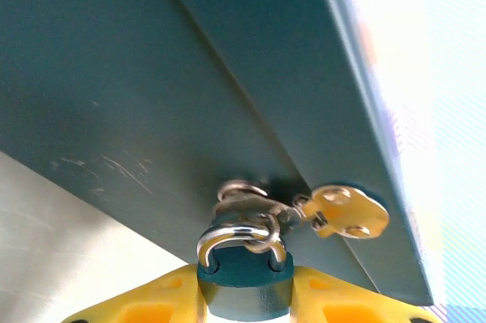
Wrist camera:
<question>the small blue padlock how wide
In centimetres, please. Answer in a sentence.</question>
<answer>My estimate is 2.4 centimeters.</answer>
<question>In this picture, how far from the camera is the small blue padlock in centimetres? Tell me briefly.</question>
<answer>About 7.8 centimeters.</answer>
